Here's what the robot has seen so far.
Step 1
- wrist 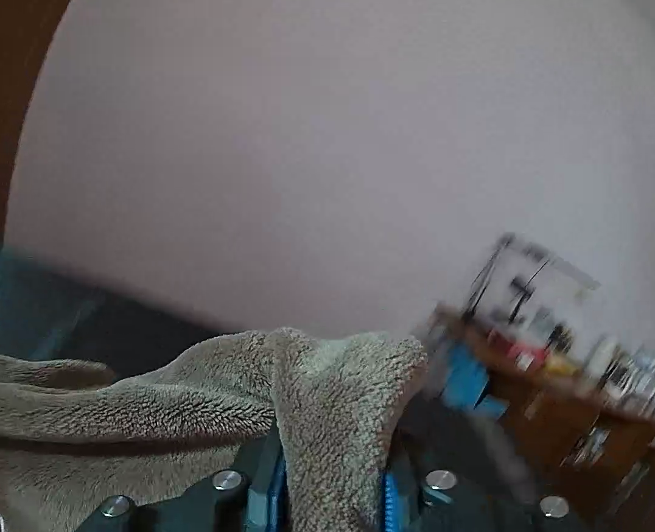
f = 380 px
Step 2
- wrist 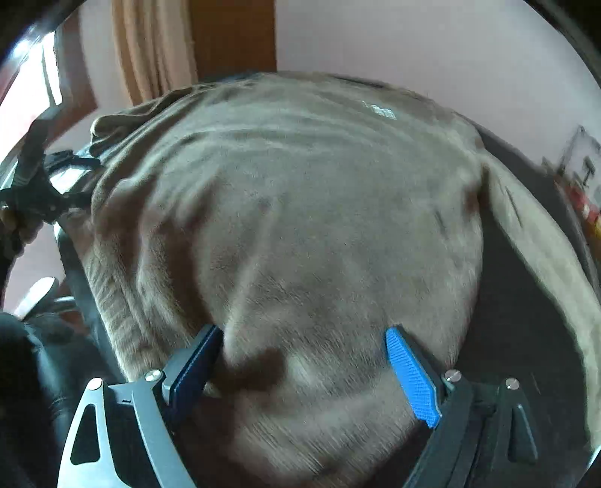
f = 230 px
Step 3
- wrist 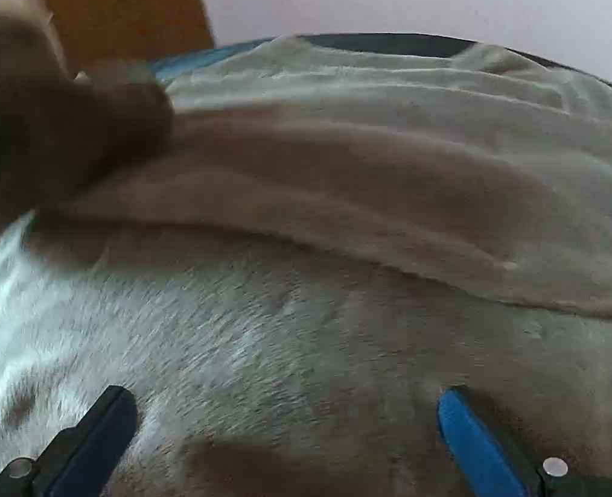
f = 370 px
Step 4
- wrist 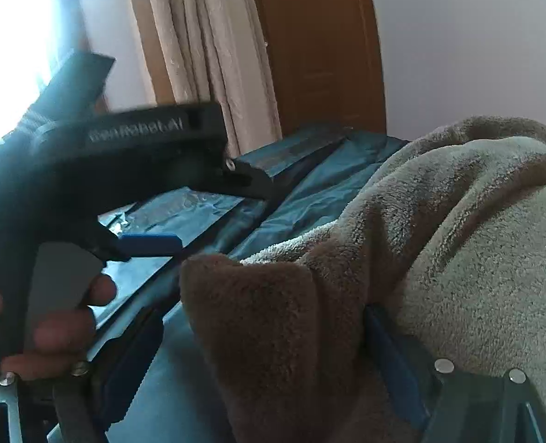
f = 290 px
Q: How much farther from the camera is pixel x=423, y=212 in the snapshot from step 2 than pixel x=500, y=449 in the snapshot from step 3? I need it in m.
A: 0.07 m.
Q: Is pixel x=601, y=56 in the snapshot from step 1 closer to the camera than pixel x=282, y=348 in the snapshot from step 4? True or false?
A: False.
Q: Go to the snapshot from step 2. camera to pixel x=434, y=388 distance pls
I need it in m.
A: ~0.06 m.
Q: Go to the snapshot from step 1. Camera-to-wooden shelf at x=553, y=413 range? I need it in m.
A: ~1.52 m.
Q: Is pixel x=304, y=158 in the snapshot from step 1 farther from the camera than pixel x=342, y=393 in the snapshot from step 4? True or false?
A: True.
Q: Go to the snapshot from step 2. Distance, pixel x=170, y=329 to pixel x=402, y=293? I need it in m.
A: ~0.12 m.
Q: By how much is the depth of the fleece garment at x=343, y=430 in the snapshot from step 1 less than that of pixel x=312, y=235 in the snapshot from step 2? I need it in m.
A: 0.04 m.
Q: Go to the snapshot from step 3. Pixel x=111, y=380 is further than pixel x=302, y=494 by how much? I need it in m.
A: ~0.03 m.
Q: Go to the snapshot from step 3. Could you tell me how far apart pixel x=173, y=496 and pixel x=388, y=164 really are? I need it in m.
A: ~0.16 m.
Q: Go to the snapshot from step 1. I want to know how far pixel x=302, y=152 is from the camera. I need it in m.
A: ~1.41 m.
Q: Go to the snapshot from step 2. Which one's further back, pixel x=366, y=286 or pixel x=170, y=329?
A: Pixel x=366, y=286.
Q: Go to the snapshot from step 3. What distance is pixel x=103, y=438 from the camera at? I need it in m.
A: ~0.08 m.
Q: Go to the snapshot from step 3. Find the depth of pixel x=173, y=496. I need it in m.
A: ~0.09 m.
